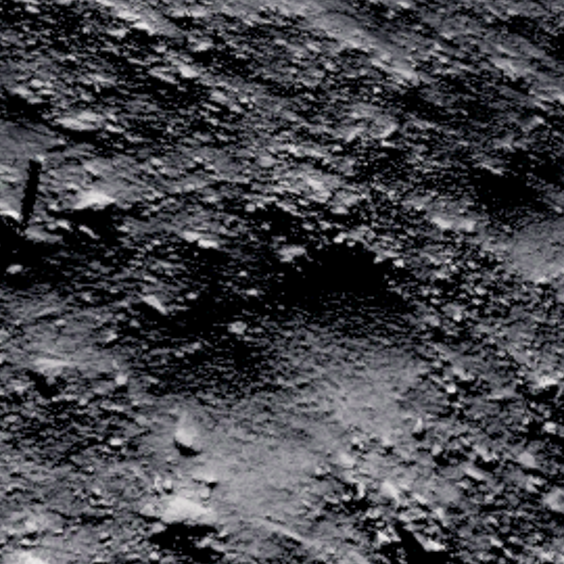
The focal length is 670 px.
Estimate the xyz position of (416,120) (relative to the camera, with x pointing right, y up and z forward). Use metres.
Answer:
(0.69, 0.84, 3.35)

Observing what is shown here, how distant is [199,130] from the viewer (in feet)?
8.43

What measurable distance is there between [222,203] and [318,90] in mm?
1014

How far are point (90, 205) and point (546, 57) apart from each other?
12.7ft

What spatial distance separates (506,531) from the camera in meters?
2.20

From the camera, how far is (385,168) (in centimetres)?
299

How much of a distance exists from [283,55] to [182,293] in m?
1.56

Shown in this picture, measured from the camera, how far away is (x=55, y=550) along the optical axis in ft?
5.29

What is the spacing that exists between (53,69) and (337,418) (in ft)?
5.21

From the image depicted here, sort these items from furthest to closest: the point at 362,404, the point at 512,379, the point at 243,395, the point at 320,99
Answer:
the point at 320,99, the point at 512,379, the point at 362,404, the point at 243,395

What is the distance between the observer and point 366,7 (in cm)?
386

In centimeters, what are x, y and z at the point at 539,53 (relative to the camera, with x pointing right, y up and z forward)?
(189, 168, 468)

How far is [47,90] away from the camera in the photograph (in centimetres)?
232

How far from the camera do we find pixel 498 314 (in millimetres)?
2763

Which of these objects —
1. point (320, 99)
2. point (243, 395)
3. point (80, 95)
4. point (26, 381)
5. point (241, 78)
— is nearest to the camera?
point (26, 381)

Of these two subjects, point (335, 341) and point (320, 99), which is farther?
point (320, 99)

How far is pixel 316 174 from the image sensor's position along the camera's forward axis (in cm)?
274

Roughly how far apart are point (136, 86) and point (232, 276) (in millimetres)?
904

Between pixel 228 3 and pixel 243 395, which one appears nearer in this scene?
pixel 243 395

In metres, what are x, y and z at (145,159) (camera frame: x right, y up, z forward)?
(-0.49, 0.45, 2.36)

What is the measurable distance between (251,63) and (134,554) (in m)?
2.09

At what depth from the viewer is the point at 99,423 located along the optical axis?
1.80 metres
